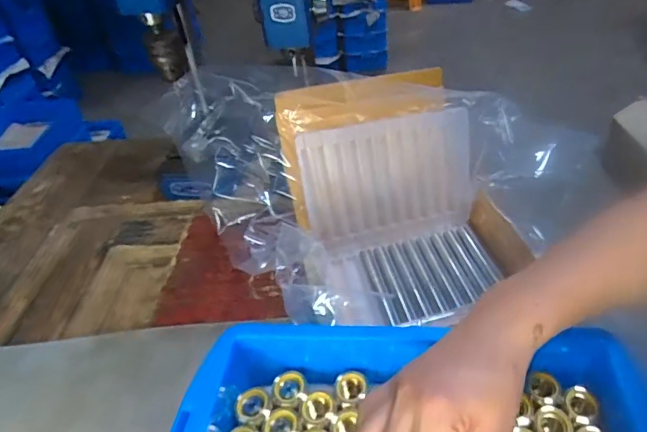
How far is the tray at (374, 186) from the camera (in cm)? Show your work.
Edge pixels: (302, 194), (470, 162)
True size ≈ 21.8 cm
Size in pixels = √((470 - 302)² + (194 - 162)²) = 171 px
Focal length ≈ 460 px
Distance = focal length · true size / size in pixels = 460 · 21.8 / 171 = 58.6 cm
